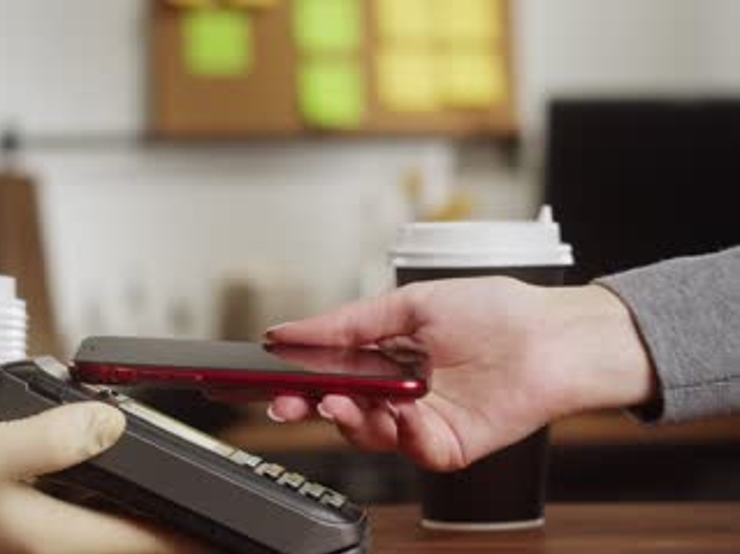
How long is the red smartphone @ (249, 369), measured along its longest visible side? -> 0.14 m
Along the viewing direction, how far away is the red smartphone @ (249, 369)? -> 1.35 m
